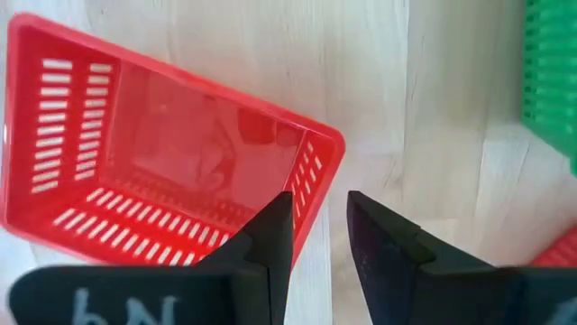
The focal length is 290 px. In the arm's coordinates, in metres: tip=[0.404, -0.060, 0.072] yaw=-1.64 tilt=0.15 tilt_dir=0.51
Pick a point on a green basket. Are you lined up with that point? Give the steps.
Green basket: at (550, 55)
Spot straight below the gripper: (314, 165)
Offset right in the picture ≈ 0.111 m
Offset up in the picture ≈ 0.062 m
Picture right, in the arm's axes = (cos(yaw), sin(yaw)) = (cos(-1.64), sin(-1.64)) = (-0.069, -0.998)
Picture up, in the arm's axes = (-sin(yaw), cos(yaw)) = (0.998, -0.069)
Move = offset right × picture right + offset up × picture up = 0.111 × (-0.069, -0.998) + 0.062 × (0.998, -0.069) = (0.054, -0.115) m
Target = tip + move = (0.404, -0.060) + (0.054, -0.115) = (0.458, -0.175) m
Distance to move = √(0.054² + (-0.115)²) = 0.127 m
Lined up (within 0.02 m)? 0.127 ≥ 0.02, so no
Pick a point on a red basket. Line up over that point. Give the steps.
Red basket: at (151, 156)
Spot straight below the gripper: (314, 165)
Offset right in the picture ≈ -0.103 m
Offset up in the picture ≈ 0.005 m
Picture right, in the arm's axes = (cos(yaw), sin(yaw)) = (cos(-1.64), sin(-1.64)) = (-0.069, -0.998)
Picture up, in the arm's axes = (-sin(yaw), cos(yaw)) = (0.998, -0.069)
Move = offset right × picture right + offset up × picture up = -0.103 × (-0.069, -0.998) + 0.005 × (0.998, -0.069) = (0.012, 0.102) m
Target = tip + move = (0.404, -0.060) + (0.012, 0.102) = (0.416, 0.042) m
Distance to move = √(0.012² + 0.102²) = 0.103 m
Lined up before moving (within 0.02 m)? 0.103 ≥ 0.02, so no
